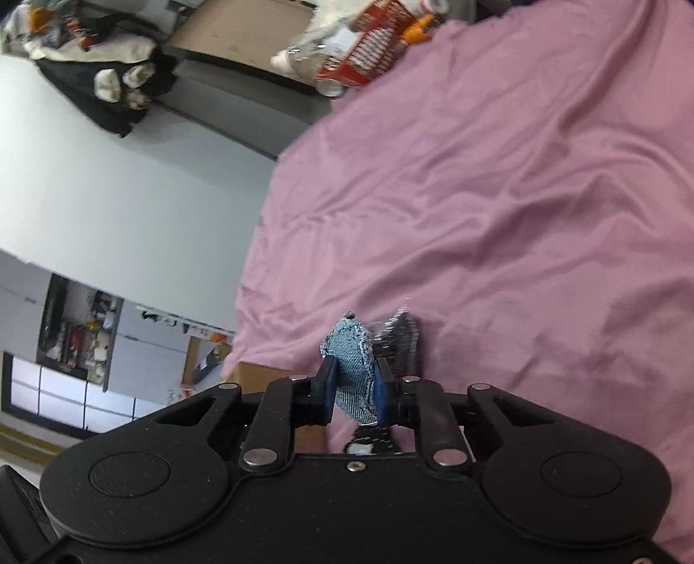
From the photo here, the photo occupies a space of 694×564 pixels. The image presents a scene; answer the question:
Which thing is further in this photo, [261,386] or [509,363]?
[261,386]

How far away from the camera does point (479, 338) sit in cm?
19.8

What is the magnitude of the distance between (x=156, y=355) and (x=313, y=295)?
2.400 metres

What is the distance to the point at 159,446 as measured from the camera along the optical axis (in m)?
0.052

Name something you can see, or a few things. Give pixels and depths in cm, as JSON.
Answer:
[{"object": "denim pouch", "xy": [352, 373], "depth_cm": 13.2}]

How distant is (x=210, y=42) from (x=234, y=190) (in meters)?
0.966

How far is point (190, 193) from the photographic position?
133.3 centimetres

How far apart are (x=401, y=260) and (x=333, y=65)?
1.557 feet

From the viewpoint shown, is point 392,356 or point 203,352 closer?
point 392,356

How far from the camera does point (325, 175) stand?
44.8cm

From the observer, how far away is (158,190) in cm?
123.0

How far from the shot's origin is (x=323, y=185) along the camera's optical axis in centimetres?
44.6

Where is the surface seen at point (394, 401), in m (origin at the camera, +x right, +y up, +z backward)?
(0.012, -0.035, -0.094)

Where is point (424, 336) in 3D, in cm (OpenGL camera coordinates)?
(5.0, -3.7, -23.3)

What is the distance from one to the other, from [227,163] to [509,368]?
1.607 m

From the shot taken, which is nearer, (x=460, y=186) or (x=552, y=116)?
(x=552, y=116)

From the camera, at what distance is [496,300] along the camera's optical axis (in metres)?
0.196

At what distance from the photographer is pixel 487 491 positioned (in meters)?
0.045
